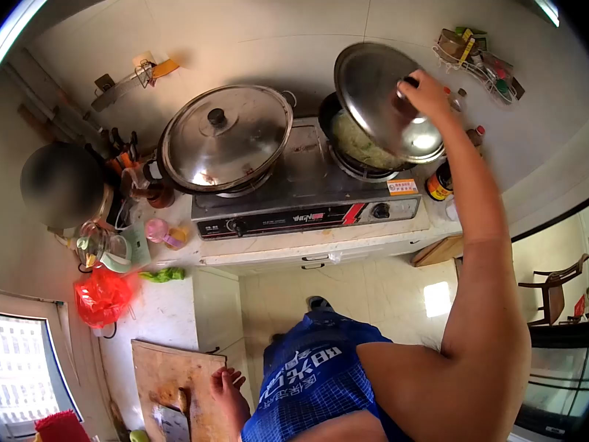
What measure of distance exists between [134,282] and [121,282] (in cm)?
5.3

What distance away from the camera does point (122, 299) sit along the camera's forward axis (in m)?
0.642

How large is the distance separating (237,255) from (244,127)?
0.404m

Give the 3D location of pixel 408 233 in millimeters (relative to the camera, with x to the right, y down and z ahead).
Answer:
(392, 40, 715)

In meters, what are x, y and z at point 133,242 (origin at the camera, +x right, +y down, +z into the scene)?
(-0.620, 0.075, 0.717)

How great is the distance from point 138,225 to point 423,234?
1061mm

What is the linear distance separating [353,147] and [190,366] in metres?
0.844

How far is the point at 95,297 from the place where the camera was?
533mm

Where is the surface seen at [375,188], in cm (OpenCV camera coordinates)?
(23.7, -9.5, 63.4)

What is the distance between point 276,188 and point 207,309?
623 mm

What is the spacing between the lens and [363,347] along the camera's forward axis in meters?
0.288

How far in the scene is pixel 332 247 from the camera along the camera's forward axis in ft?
2.339

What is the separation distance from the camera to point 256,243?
0.721 m

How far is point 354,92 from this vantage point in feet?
1.314

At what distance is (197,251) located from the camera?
0.726m

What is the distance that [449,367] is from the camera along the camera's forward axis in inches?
6.52

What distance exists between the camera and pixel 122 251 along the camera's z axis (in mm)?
646

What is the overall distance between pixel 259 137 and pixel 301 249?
1.188 feet
